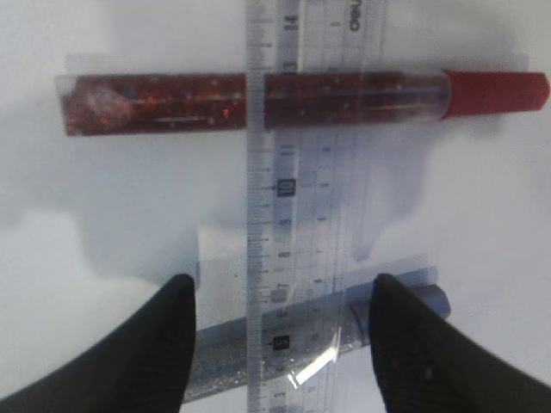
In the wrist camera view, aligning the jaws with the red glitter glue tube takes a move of 42 mm left and 57 mm up.
